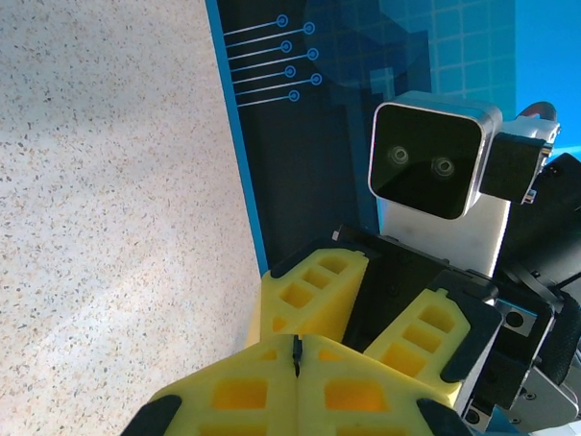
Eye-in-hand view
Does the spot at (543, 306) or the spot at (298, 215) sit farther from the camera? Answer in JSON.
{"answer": "spot at (298, 215)"}
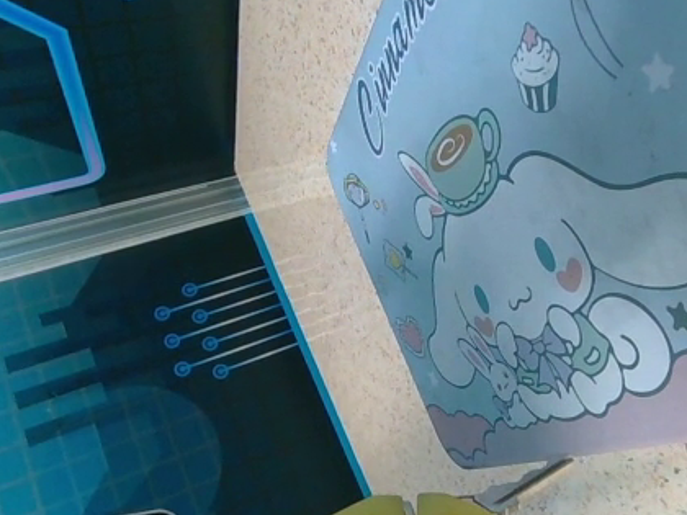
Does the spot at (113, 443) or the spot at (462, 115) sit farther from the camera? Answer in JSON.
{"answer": "spot at (113, 443)"}
